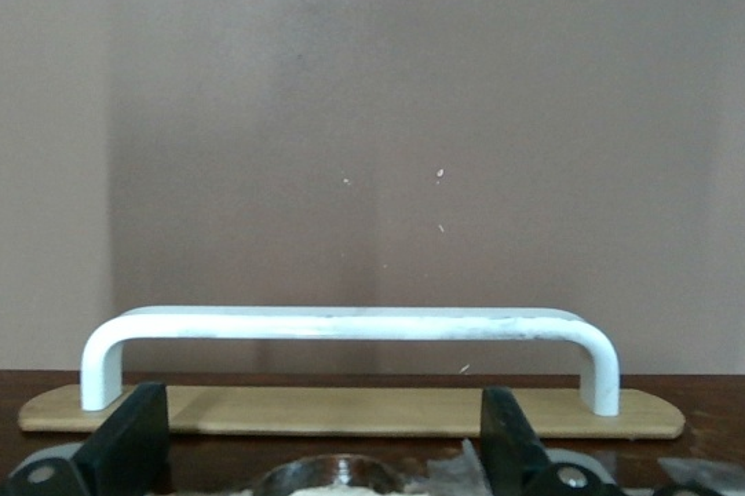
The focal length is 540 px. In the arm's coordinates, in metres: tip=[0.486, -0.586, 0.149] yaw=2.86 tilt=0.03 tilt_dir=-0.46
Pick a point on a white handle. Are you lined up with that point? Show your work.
White handle: at (350, 324)
Where the gripper would land: (348, 295)
Error right in the picture: about 0.008 m
Error up in the picture: about 0.020 m, ignoring height (the point only appears below the landing spot because of the viewpoint)
Picture right, in the arm's axes = (cos(yaw), sin(yaw)) = (cos(2.86), sin(2.86)) = (-0.961, 0.278)
Picture up, in the arm's axes = (-sin(yaw), cos(yaw)) = (-0.278, -0.961)
Move = error right * picture right + error up * picture up = 0.008 * (-0.961, 0.278) + 0.020 * (-0.278, -0.961) = (-0.013, -0.017) m
Target = tip + move = (0.486, -0.586) + (-0.013, -0.017) = (0.473, -0.603) m
Distance to move = sqrt((-0.013)^2 + (-0.017)^2) = 0.021 m
Lined up (within 0.02 m)? 0.021 >= 0.02, so no
